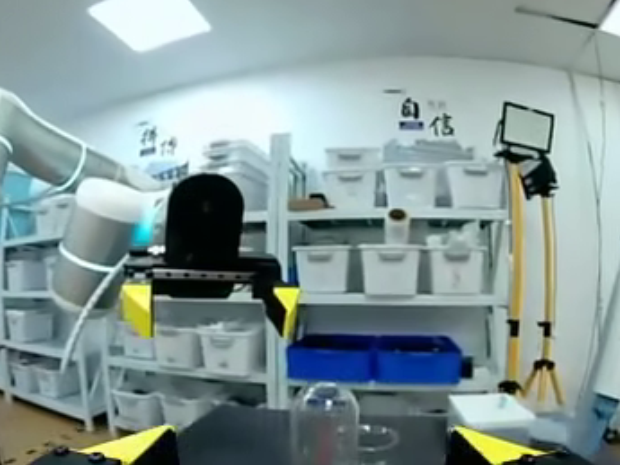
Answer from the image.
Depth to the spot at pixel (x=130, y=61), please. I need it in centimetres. 246.5 centimetres
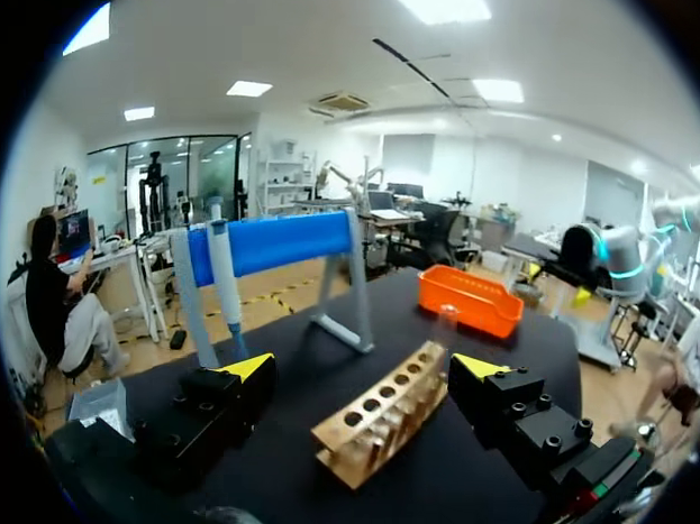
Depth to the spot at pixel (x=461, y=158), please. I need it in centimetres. 465.5 centimetres
